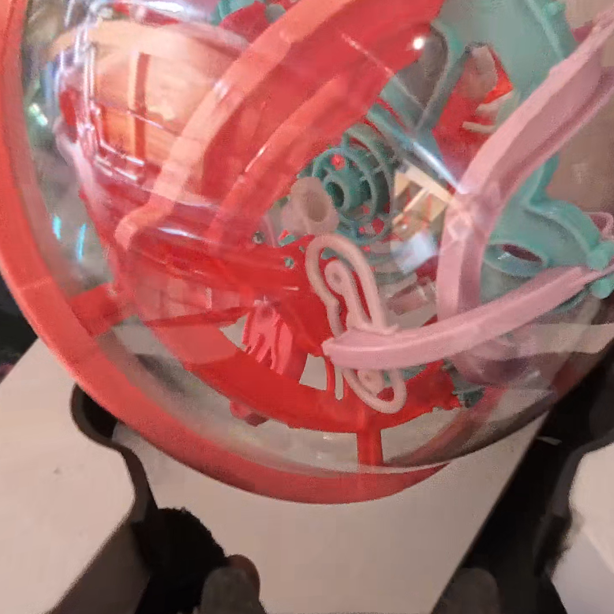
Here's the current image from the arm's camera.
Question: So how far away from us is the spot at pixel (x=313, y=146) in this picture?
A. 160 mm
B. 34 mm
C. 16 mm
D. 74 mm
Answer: D.

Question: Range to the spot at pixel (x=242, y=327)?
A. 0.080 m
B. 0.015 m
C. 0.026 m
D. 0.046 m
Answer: A.

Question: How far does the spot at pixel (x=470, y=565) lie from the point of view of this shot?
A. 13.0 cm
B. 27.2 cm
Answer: B.

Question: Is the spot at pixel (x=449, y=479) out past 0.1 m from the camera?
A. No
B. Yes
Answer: B.

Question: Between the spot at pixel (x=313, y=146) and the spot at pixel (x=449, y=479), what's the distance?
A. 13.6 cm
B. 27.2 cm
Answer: B.

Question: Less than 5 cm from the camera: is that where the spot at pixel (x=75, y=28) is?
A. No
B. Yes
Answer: A.

